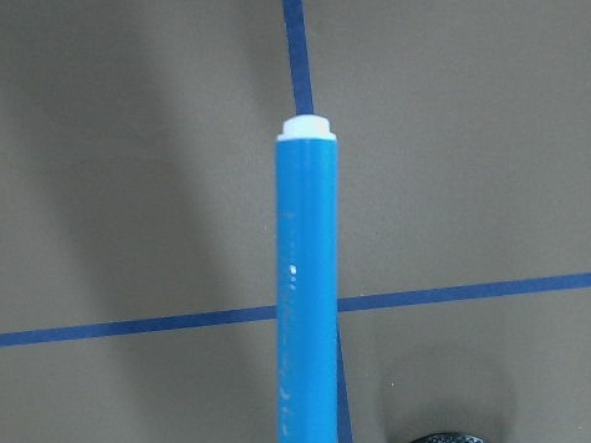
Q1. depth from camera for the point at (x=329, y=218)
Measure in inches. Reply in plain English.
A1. In camera coordinates, the point at (x=329, y=218) has a depth of 5.0 in.

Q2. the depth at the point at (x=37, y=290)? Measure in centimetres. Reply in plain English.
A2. The distance between the lens and the point at (x=37, y=290) is 36.1 cm.

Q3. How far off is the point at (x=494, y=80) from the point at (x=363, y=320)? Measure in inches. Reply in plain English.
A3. Straight-line distance, the point at (x=363, y=320) to the point at (x=494, y=80): 6.4 in.

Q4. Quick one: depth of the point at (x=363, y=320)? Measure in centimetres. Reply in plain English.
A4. The range from the camera to the point at (x=363, y=320) is 37.2 cm.

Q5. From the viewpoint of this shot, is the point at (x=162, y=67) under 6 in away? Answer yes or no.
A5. no

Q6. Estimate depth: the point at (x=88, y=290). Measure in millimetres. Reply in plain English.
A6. The estimated depth of the point at (x=88, y=290) from the camera is 361 mm.

